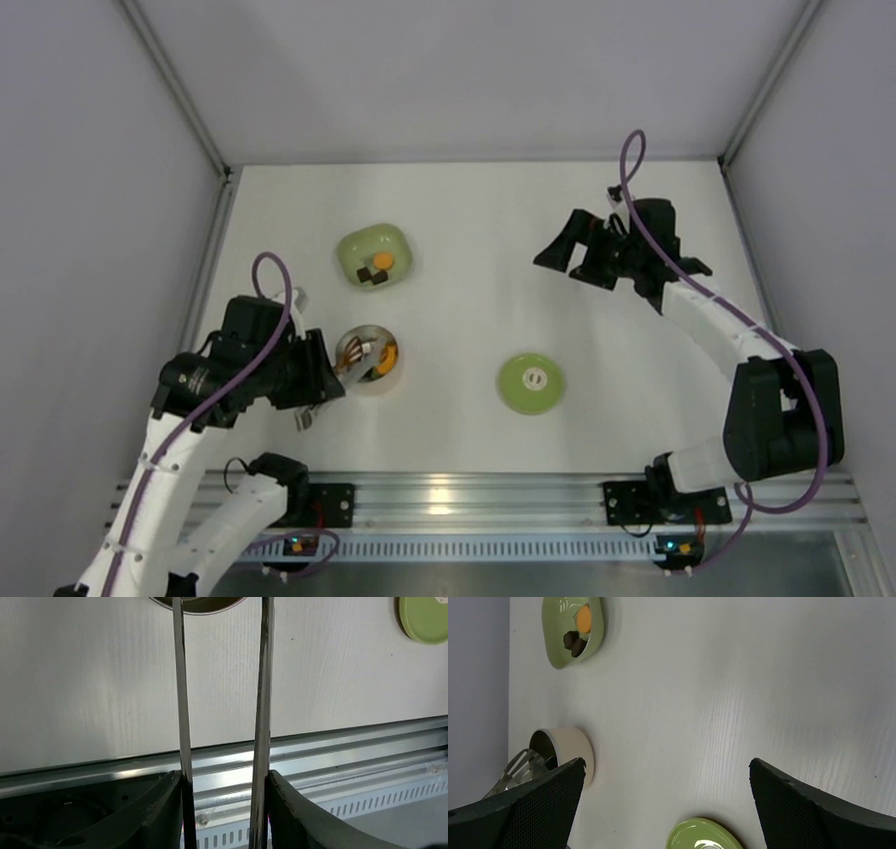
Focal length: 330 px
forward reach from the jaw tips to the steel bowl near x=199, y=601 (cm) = 17
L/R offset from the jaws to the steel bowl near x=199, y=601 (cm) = left 2
